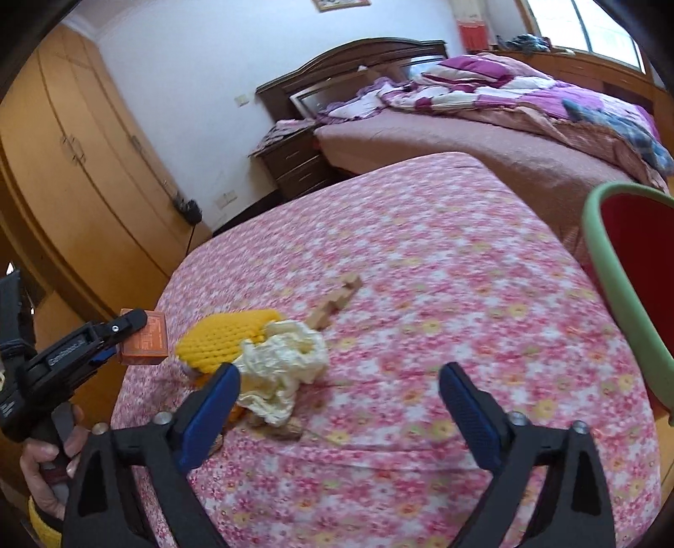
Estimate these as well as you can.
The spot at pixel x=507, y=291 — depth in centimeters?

15.3

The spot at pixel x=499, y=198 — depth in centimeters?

22.1

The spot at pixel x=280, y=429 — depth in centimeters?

14.8

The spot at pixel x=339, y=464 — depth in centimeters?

12.6

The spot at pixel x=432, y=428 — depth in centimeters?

12.0

